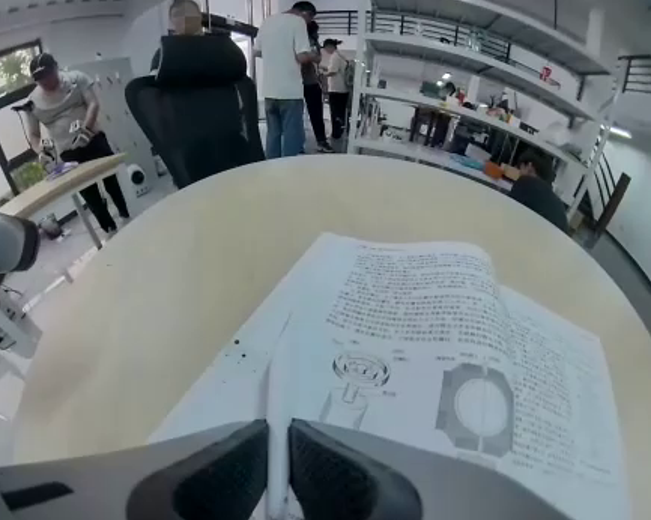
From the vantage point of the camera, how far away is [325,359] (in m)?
0.131

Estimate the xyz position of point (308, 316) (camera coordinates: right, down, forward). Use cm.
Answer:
(-1.2, 4.2, 16.7)

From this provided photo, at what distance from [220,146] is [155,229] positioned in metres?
0.604

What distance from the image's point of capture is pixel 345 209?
1.065 feet

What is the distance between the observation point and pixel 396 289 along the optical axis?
0.653 ft

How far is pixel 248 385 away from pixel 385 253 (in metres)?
0.185

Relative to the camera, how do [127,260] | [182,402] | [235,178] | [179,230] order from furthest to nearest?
[235,178], [179,230], [127,260], [182,402]

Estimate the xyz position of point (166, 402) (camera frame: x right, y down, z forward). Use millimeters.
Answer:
(-97, 85, 99)

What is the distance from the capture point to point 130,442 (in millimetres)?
73

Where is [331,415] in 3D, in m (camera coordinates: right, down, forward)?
(0.006, 0.084, 0.107)

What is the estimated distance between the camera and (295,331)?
0.506ft

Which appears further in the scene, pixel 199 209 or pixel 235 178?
pixel 235 178

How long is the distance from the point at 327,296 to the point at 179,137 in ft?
2.398

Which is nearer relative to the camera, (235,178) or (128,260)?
(128,260)

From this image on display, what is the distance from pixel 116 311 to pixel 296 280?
0.558ft

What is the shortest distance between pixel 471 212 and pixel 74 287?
0.595 m

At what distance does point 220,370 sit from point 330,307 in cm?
9.4

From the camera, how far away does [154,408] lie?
9.4cm

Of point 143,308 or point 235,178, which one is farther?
point 235,178

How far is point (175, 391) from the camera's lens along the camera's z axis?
106 mm

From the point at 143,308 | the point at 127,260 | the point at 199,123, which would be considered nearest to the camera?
the point at 143,308

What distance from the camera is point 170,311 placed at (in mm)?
156

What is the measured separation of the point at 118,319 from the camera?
141mm
